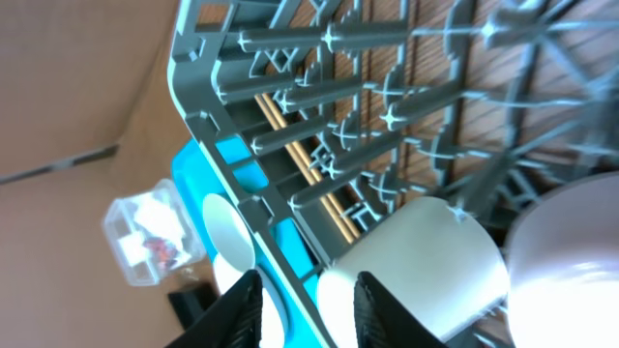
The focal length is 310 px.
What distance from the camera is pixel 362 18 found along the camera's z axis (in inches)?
9.29

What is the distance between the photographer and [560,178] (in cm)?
17.9

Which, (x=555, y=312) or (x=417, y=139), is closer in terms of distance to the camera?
(x=555, y=312)

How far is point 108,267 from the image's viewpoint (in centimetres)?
98.5

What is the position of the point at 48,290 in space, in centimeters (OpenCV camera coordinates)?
(-73.1, 33.4, 88.1)

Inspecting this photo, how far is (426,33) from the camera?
20.8 cm

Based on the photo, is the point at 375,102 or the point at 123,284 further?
the point at 123,284

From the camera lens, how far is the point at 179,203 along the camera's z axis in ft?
2.118

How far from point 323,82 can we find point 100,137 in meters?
0.779

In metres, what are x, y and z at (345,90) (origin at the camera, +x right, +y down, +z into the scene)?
(0.032, -0.067, 0.257)

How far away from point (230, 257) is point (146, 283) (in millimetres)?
372

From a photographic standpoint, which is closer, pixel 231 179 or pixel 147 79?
pixel 231 179

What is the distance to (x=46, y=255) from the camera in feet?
2.952

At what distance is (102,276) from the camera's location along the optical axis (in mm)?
967

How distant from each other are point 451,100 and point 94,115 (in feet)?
2.338

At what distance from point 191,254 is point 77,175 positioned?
61.8cm

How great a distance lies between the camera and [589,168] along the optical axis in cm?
16.9
